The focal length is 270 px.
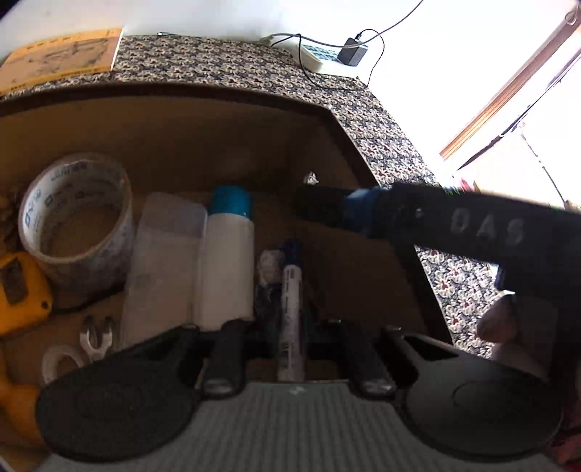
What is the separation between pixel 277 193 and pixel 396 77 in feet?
2.482

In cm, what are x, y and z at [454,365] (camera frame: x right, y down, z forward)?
(4.5, 3.6, 6.3)

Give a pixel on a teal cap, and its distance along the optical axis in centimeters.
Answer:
(230, 201), 21.5 centimeters

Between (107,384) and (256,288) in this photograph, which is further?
(256,288)

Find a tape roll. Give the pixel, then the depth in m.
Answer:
(78, 222), 0.158 m

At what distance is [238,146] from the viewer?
198 millimetres

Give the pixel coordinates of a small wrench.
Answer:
(96, 336)

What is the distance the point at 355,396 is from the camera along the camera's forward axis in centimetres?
5.7

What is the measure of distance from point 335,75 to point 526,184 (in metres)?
1.688

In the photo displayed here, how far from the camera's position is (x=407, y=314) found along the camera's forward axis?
148mm

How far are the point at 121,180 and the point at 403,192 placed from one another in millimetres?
158

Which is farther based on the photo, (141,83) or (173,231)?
(173,231)

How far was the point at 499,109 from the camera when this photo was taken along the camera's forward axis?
1.001 meters

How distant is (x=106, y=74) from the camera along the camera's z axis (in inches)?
9.85

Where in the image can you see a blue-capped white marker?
(291, 309)

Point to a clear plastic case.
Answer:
(163, 265)

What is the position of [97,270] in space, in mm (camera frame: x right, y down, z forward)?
(-120, 17, 127)

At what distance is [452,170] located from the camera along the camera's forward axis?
1.506 metres

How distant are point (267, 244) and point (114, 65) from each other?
0.359 m

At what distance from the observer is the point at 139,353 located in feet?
0.226

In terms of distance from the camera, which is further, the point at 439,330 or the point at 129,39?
the point at 129,39

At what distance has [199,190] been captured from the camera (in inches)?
8.81

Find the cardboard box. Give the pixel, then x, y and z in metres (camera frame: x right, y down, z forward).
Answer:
[225,145], at (-0.056, -0.073, 0.192)
